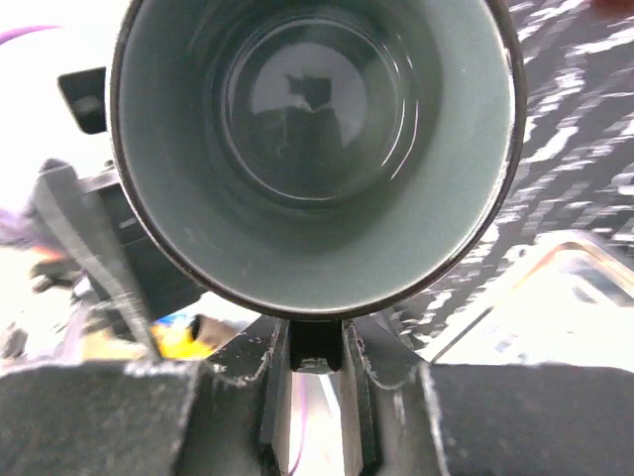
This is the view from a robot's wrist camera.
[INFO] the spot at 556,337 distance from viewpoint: 39.2 cm
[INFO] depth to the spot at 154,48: 8.8 cm
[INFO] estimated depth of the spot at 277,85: 14.4 cm
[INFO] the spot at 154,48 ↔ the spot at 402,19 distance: 7.0 cm
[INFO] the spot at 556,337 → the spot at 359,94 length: 36.7 cm
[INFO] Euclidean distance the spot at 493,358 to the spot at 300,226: 37.6 cm
